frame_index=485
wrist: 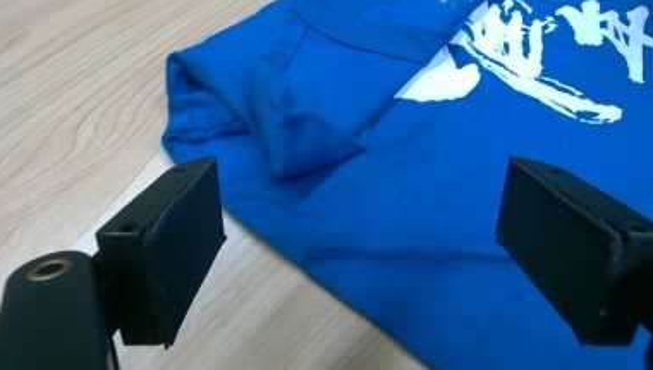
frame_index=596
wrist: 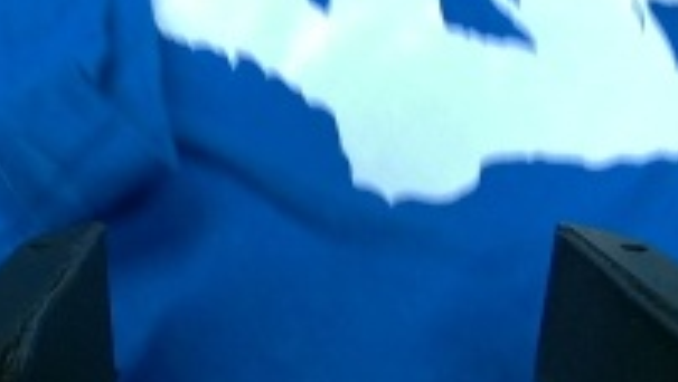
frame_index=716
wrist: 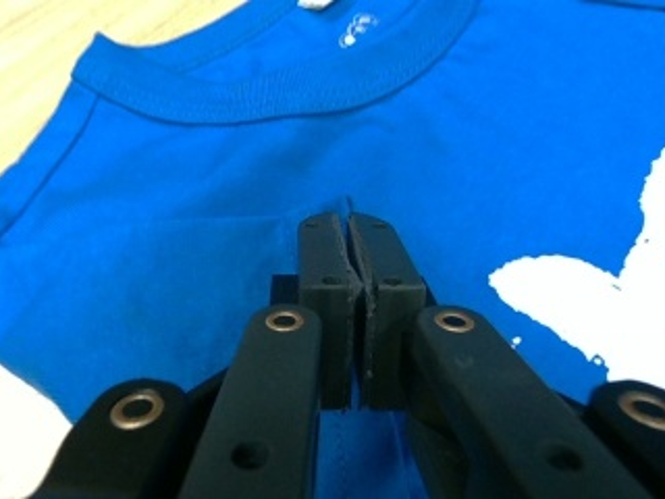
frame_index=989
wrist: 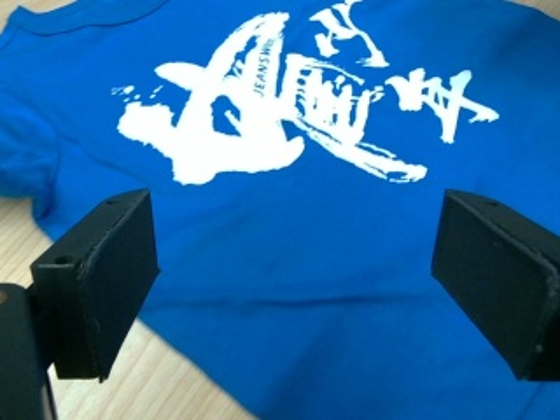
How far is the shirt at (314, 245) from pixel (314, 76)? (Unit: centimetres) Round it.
Approximately 12 centimeters.
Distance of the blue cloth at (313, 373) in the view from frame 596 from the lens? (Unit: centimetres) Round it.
Around 11 centimeters.
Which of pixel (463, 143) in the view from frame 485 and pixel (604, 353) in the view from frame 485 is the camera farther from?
That would be pixel (463, 143) in the view from frame 485.
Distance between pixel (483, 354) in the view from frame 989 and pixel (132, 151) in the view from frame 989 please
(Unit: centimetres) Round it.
Roughly 21 centimeters.
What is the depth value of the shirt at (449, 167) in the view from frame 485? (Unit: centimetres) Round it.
Its depth is about 16 centimeters.
